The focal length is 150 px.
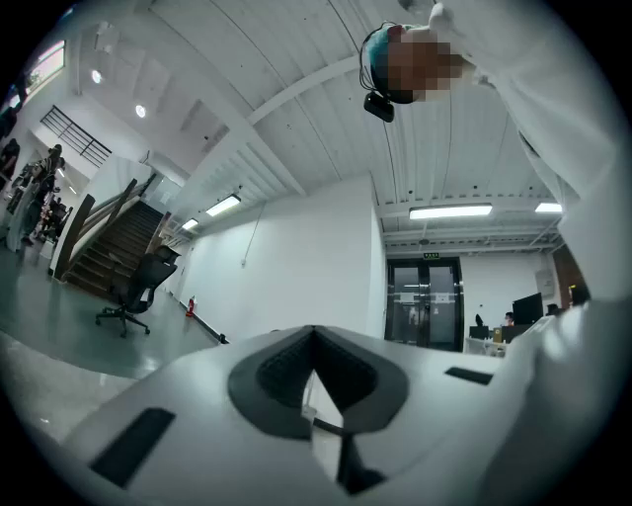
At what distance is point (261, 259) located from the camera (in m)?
2.108

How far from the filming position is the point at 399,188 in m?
1.950

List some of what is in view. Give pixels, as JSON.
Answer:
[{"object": "staircase", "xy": [108, 247]}]

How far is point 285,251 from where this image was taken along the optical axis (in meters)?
1.932

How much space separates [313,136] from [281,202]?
1.226 meters

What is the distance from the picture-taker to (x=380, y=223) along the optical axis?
2.572 m

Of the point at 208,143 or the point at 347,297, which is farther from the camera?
the point at 208,143

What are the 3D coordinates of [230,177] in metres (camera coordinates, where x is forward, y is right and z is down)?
(2.211, -1.494, -1.322)

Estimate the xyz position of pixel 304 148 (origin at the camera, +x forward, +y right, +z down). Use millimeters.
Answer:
(1644, -154, -1317)

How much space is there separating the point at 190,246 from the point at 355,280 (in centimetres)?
575.9

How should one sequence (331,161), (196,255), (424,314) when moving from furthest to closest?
1. (196,255)
2. (424,314)
3. (331,161)

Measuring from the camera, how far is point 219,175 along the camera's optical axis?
2.167m

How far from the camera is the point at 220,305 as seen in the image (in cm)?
218.6

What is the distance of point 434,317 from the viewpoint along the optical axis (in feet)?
9.447

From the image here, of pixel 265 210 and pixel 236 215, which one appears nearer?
pixel 265 210

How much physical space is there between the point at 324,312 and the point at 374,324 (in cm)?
62.2

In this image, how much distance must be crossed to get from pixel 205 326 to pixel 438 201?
4.534 m

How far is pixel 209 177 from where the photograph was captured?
7.216ft
